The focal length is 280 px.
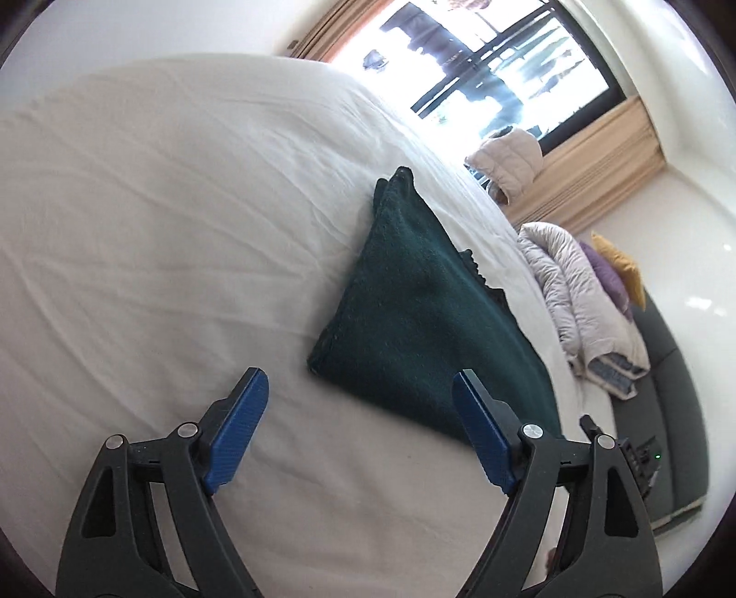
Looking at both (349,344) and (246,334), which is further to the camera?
(349,344)

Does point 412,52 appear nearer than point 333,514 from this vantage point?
No

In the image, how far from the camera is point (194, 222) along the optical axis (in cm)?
11.9

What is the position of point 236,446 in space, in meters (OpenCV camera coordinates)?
(-0.038, 0.046, 0.073)

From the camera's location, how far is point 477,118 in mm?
2593

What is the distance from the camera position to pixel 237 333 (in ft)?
0.367

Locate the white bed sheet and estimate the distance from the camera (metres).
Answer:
(161, 221), 0.105 metres

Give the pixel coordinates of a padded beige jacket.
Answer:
(506, 161)

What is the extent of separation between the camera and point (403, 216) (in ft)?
0.853

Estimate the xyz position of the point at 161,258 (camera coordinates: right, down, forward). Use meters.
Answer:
(-0.085, -0.016, 0.100)

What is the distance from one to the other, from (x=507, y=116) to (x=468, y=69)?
1019 mm

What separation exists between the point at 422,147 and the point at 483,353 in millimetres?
599

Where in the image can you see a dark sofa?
(681, 382)

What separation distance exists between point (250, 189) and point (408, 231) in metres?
0.141

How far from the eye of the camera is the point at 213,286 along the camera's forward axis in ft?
0.372

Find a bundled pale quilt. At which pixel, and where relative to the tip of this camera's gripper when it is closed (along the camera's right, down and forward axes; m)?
[575,295], offset (0.937, -0.035, 0.850)

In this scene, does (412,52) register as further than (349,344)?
Yes

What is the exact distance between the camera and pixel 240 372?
10.5 cm

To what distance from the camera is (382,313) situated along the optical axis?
17.4cm

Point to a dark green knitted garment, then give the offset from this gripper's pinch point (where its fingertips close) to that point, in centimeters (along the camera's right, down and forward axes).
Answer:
(423, 318), offset (4.7, -1.8, 7.3)

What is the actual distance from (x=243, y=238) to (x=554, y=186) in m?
2.555

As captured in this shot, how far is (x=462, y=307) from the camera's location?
26.0 cm
